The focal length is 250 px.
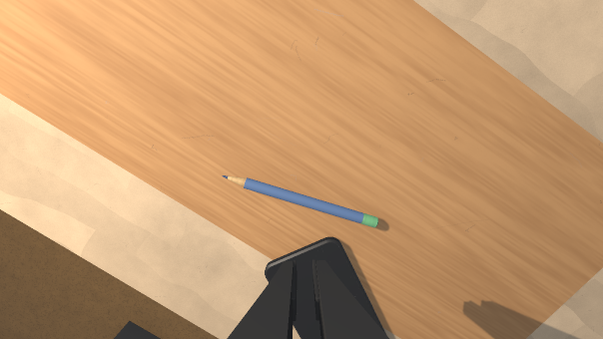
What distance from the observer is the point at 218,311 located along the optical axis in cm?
23.1

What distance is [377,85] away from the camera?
18.6 centimetres

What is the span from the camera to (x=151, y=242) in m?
0.22

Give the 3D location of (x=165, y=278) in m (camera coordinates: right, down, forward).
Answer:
(-0.122, 0.098, 0.225)

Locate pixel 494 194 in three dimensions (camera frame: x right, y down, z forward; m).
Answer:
(0.151, 0.020, 0.201)

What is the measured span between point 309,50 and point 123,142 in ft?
0.53

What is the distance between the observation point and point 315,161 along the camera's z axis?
0.652 ft

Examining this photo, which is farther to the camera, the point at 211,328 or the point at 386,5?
the point at 211,328

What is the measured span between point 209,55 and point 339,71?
0.315ft

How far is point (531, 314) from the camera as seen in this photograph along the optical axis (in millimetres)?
222

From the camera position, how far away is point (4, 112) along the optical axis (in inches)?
7.78

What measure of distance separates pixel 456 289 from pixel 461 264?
2.4 centimetres

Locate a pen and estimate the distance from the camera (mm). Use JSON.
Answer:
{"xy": [304, 200], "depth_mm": 197}

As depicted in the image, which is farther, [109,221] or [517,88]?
[109,221]

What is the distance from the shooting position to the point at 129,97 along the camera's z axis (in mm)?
192

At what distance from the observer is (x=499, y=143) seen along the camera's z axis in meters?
0.19

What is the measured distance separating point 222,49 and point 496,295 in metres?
0.30

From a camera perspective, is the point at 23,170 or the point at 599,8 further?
the point at 23,170
